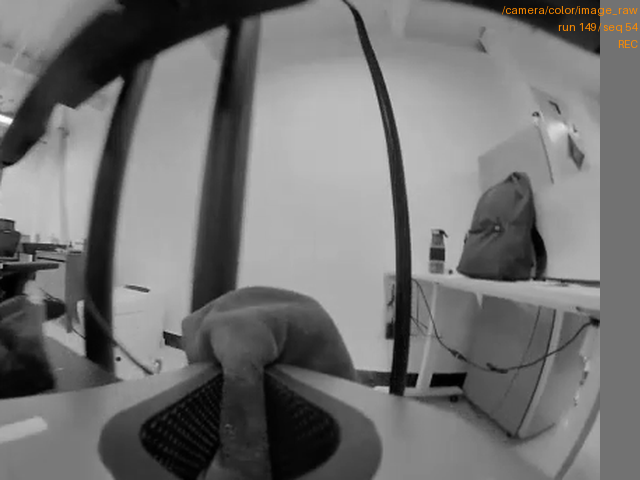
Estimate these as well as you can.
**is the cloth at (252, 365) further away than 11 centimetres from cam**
no

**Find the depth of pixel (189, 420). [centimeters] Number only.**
5.4

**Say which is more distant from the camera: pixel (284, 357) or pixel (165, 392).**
pixel (284, 357)

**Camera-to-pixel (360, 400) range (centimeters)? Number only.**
6.3

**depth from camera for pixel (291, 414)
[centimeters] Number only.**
7.1

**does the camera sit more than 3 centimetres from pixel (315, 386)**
yes

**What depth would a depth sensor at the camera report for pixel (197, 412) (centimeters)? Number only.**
6.0

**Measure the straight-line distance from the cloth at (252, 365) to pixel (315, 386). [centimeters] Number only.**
3.0

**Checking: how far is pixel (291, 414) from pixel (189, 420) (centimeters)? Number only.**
4.1

